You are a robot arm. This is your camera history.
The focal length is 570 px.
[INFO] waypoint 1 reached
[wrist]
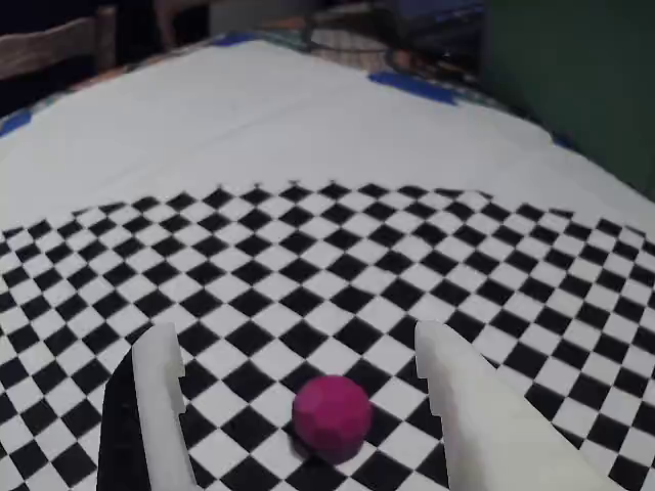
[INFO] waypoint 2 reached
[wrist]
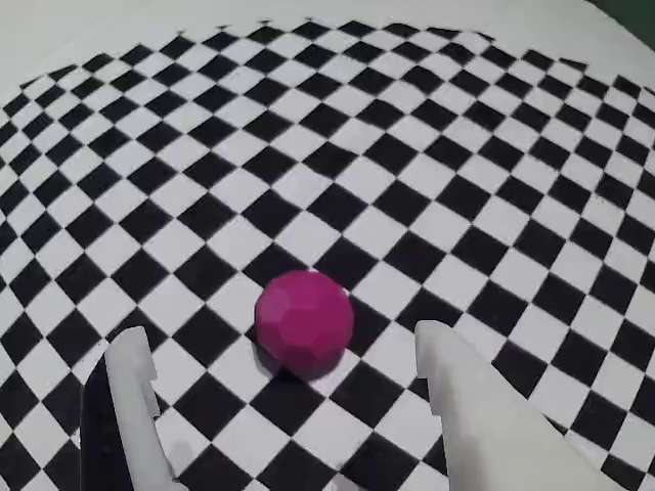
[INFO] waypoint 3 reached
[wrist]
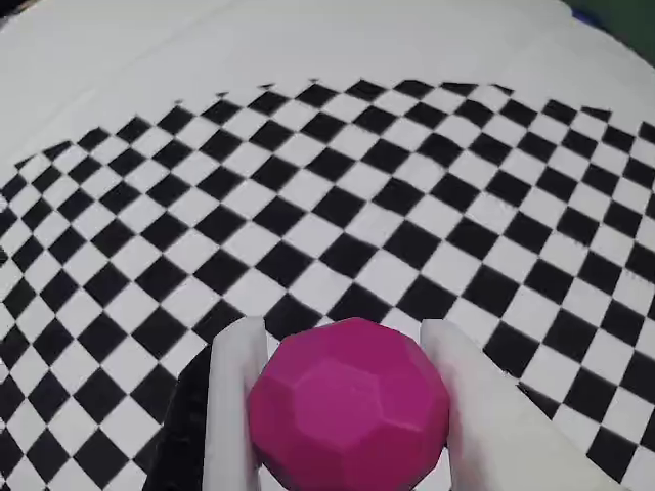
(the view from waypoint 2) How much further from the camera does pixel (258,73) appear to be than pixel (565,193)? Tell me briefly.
It's 4.0cm farther away.

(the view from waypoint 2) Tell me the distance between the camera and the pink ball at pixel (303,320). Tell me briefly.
Estimated at 17.5cm.

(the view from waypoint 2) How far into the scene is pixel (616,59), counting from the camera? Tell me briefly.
Approximately 34.1cm.

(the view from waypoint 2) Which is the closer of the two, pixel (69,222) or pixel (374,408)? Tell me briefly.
The nearer one is pixel (374,408).

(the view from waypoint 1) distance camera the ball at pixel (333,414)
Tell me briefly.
Somewhere near 21.4cm.

